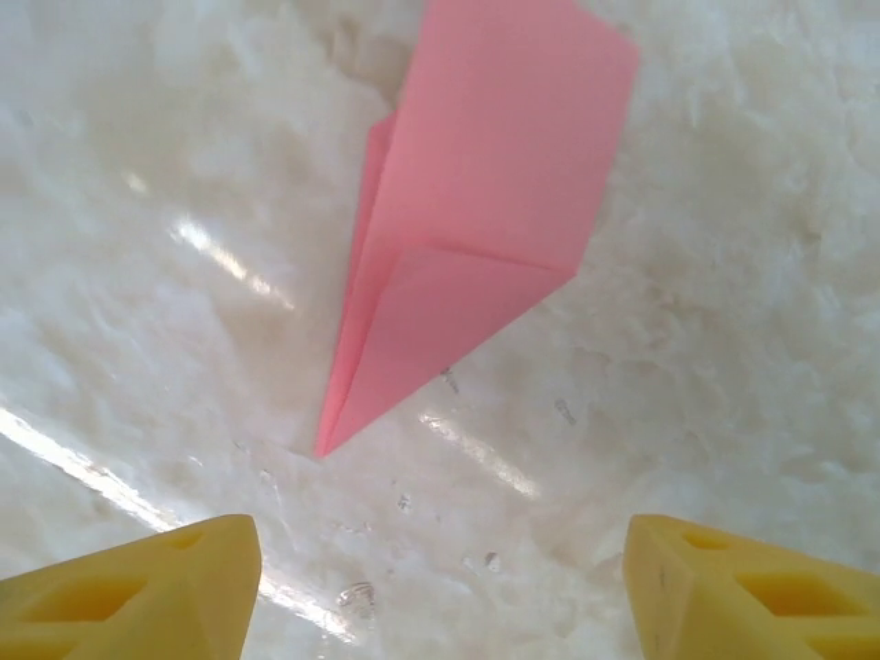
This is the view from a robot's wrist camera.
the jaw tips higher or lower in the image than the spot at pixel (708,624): higher
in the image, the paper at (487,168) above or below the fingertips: above
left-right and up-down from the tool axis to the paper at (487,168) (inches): right by 0.8, then up by 1.5
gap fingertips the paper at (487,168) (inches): 6.5
